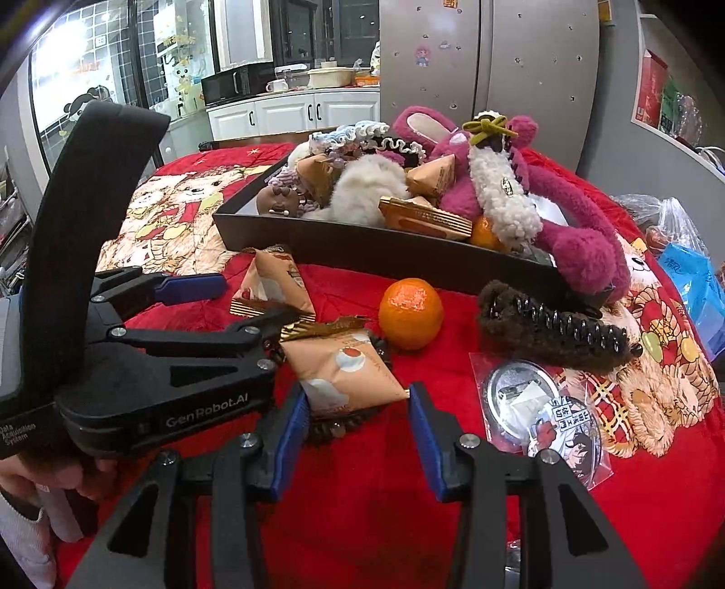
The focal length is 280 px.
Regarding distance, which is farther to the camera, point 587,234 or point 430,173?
point 430,173

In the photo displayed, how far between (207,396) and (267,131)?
196.4 cm

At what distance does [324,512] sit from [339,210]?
0.174 metres

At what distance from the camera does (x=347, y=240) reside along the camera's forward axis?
0.582 ft

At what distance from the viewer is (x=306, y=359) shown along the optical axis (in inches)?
4.32

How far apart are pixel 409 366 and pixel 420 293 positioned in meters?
0.040

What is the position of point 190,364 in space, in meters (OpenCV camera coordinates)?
(-0.058, 0.018, 0.084)

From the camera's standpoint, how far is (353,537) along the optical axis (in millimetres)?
91

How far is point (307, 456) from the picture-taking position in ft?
0.383

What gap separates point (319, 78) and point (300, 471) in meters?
1.874

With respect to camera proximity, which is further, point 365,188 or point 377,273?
point 377,273

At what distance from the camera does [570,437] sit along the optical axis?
101 millimetres

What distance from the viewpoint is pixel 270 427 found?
3.23 inches

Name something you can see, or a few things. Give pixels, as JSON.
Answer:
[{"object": "blue packet", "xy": [698, 281]}, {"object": "brown bead bracelet", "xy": [335, 428]}]

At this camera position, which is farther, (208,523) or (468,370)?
(468,370)

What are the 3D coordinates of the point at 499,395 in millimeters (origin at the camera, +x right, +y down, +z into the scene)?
(75, 44, 129)

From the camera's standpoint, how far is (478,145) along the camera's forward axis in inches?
5.89

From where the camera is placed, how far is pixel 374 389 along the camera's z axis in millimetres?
107
